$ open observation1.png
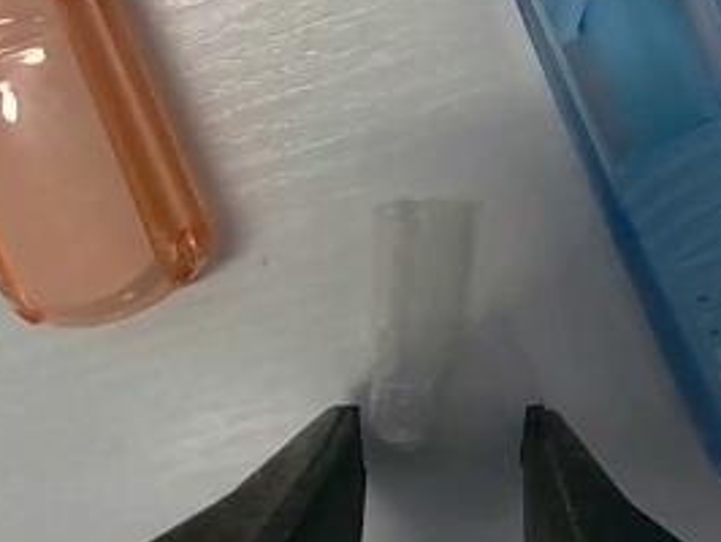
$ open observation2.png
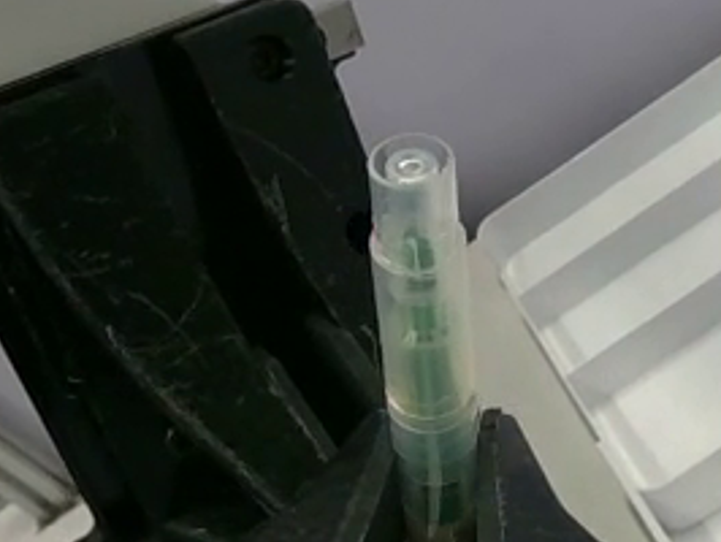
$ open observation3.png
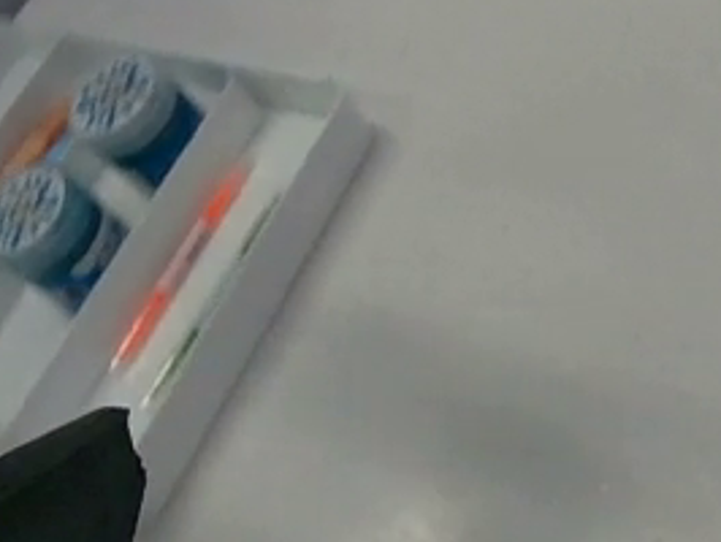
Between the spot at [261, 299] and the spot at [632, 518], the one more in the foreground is the spot at [632, 518].
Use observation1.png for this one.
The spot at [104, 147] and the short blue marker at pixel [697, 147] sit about 69mm from each other.
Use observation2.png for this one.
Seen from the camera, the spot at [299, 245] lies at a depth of 167mm.
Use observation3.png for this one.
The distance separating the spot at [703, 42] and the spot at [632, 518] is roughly 265mm.
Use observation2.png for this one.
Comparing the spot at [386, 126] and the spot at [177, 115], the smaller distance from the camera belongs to the spot at [177, 115].
